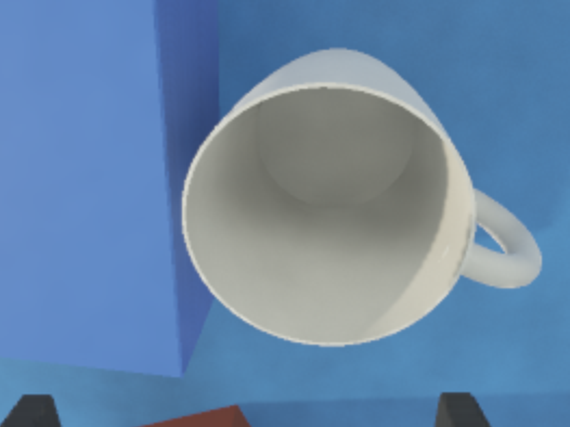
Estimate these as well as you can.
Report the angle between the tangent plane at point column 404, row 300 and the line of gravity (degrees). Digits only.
1
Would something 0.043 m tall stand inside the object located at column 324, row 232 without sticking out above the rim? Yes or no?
Yes
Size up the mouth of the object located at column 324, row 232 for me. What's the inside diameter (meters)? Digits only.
0.072
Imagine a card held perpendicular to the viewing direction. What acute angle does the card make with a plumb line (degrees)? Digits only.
63
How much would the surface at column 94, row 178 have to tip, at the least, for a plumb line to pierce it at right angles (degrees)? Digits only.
0
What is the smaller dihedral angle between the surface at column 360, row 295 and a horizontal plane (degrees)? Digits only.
87
